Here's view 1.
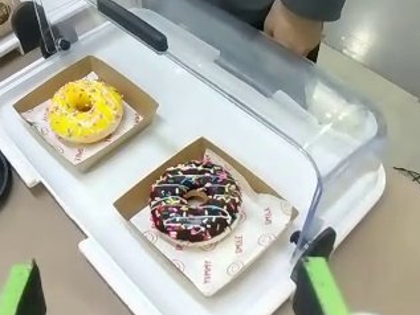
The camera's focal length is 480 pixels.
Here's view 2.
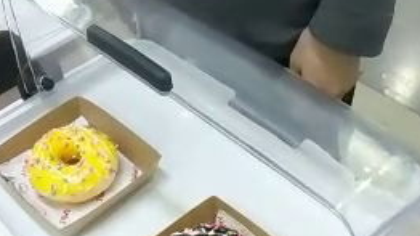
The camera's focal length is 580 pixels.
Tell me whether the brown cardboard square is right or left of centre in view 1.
left
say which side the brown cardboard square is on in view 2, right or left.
left
